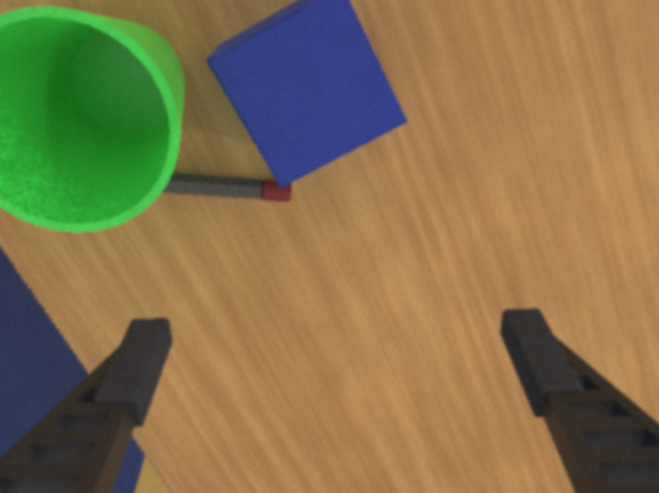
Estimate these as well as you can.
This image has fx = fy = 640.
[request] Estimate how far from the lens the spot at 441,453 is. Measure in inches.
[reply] Roughly 14.7 in from the viewpoint.
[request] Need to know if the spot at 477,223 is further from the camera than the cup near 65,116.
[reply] Yes
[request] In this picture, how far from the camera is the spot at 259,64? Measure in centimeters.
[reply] Roughly 22.6 cm.
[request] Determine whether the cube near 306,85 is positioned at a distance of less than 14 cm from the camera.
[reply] No
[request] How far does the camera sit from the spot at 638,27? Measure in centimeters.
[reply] It's about 28.2 cm away.
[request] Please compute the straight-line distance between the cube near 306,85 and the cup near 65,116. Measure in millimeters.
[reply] It comes to 106 mm.
